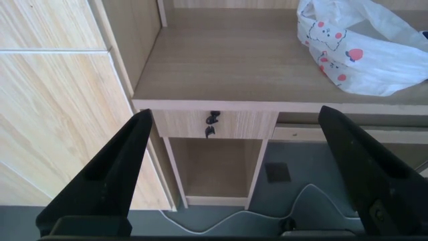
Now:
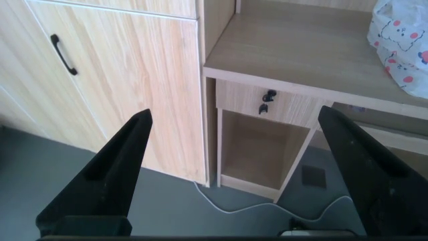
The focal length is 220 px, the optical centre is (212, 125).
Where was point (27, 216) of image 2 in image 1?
out of view
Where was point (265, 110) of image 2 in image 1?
[213, 132]
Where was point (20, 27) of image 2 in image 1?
out of view
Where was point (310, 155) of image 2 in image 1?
[270, 152]
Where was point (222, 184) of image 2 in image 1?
[189, 204]
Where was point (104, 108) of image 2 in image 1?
[27, 160]
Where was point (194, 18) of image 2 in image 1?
[105, 49]
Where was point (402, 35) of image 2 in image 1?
[328, 35]
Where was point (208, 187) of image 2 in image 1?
[175, 211]
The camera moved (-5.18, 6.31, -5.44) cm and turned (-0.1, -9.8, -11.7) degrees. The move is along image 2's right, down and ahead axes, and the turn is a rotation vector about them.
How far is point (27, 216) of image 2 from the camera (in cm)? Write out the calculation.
Match in image 1: out of view, so can't triangulate
Depth ≈ 103.0 cm
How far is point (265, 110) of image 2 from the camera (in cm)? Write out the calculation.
Match in image 1: (213, 132)
Lens distortion: small
Without the rotation = (213, 132) rotated by (0.1, 9.8, 11.7) degrees = (249, 136)
Disparity in y = 136 − 110 = 26 px
Pixels from centre = 136 − 125 = 11 px
Depth = (focal length × move down − pixels from centre × move ahead) / disparity = (220 × 6.31 − 11 × (-5.44)) / 26 = (1388.2 − (-59.84)) / 26 = 1448.04 / 26 = 55.7 cm
